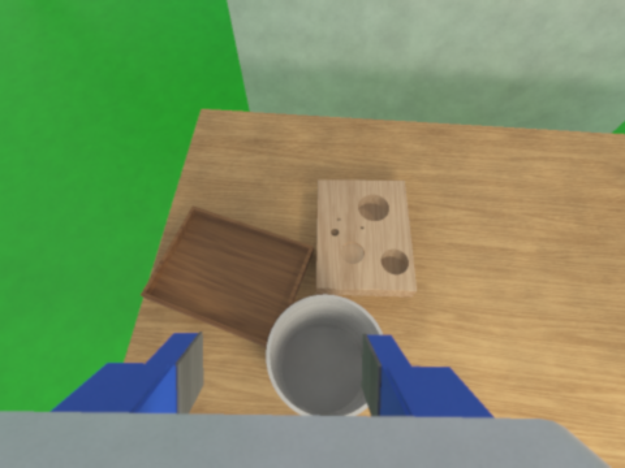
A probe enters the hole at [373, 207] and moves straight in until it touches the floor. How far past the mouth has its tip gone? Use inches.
0.9
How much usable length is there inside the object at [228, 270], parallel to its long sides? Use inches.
6.9
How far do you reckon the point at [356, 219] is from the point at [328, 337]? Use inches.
6.2
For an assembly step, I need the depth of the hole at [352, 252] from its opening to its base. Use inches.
0.2
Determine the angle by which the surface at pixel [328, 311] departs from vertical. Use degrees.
1
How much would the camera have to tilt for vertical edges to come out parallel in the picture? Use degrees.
64
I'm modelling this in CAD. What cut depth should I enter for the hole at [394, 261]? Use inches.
1.0
